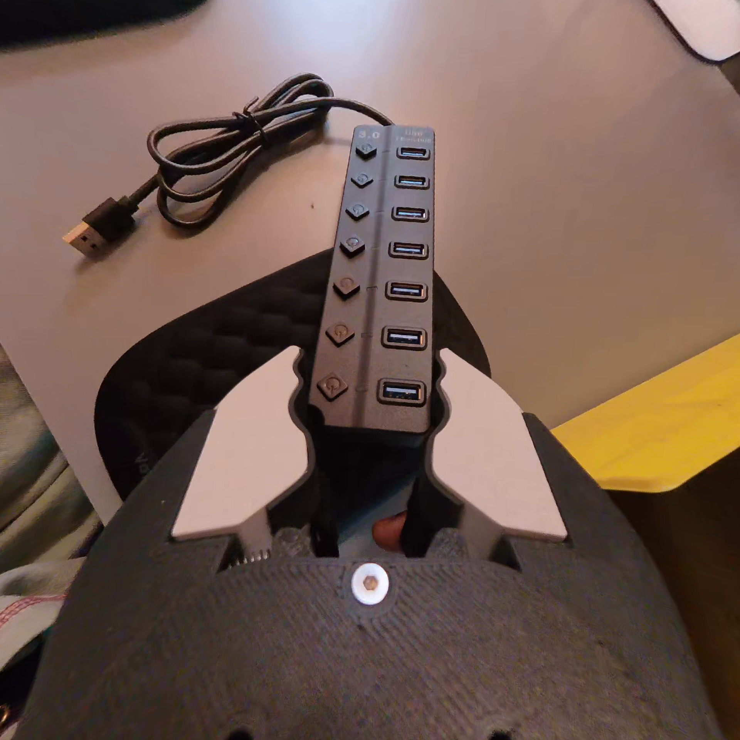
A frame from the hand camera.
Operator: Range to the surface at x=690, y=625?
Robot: around 15.4 cm
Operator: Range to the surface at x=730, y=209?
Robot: around 24.7 cm
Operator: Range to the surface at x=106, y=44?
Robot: around 17.9 cm
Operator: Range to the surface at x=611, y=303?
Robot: around 21.1 cm
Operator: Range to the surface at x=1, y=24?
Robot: around 16.2 cm
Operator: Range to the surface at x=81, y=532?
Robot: around 20.0 cm
